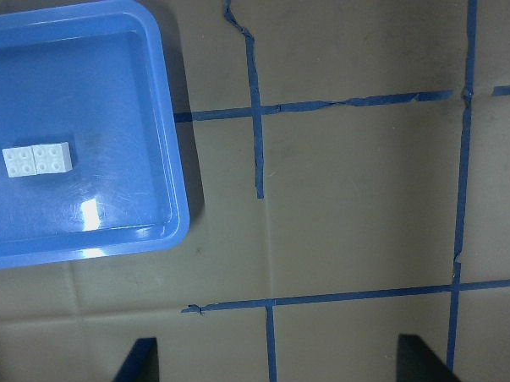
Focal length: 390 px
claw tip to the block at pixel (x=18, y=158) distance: 39.5 centimetres
